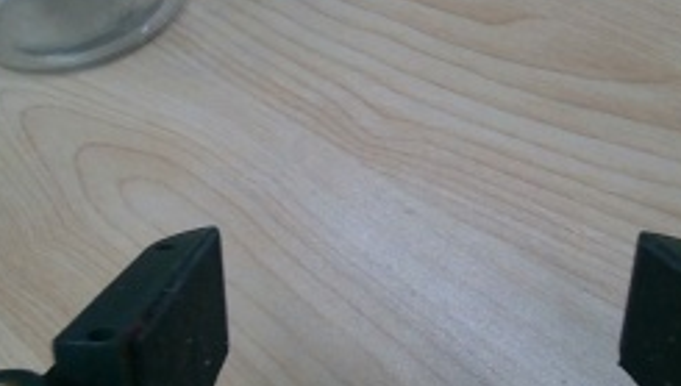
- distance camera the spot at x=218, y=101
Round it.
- 19 centimeters
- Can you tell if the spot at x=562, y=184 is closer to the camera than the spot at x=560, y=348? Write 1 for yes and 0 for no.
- 0
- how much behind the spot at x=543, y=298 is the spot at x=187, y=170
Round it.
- 4 centimeters
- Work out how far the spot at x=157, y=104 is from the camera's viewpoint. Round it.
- 19 centimeters
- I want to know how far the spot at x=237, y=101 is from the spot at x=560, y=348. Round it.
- 12 centimeters
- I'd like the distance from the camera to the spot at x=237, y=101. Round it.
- 19 centimeters
